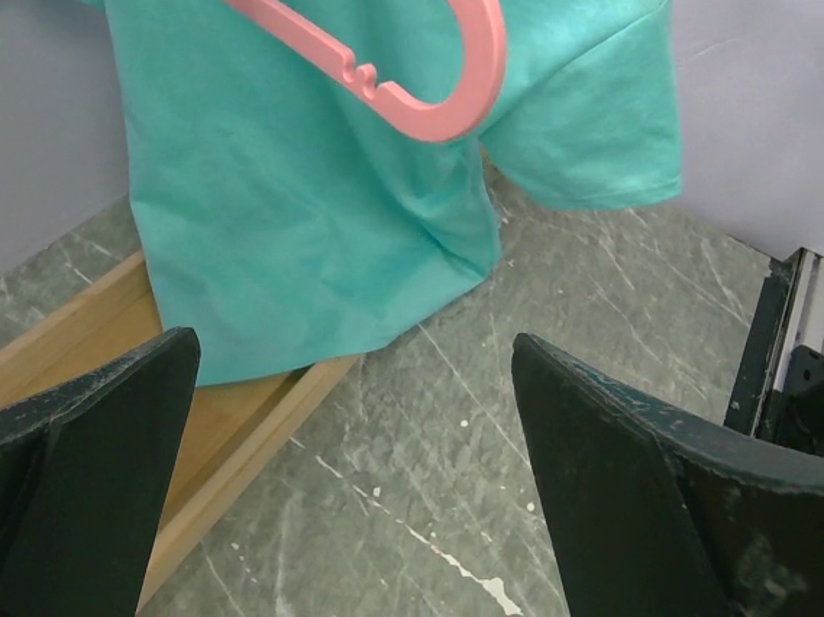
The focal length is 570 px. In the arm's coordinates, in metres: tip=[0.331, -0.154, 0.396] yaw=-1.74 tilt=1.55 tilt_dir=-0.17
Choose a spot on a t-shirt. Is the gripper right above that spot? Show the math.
T-shirt: at (304, 232)
Spot straight below the gripper: (312, 602)
Error right in the image: about -0.028 m
Error up in the image: about 0.297 m
Image right, in the arm's axes = (cos(yaw), sin(yaw)) = (cos(-1.74), sin(-1.74)) = (-0.168, -0.986)
Image up, in the arm's axes = (-sin(yaw), cos(yaw)) = (0.986, -0.168)
Move = error right * image right + error up * image up = -0.028 * (-0.168, -0.986) + 0.297 * (0.986, -0.168) = (0.298, -0.022) m
Goal = tip + move = (0.331, -0.154) + (0.298, -0.022) = (0.629, -0.176) m
Length of the move = sqrt(0.298^2 + (-0.022)^2) = 0.299 m
Lined up (within 0.02 m)? 0.299 >= 0.02, so no
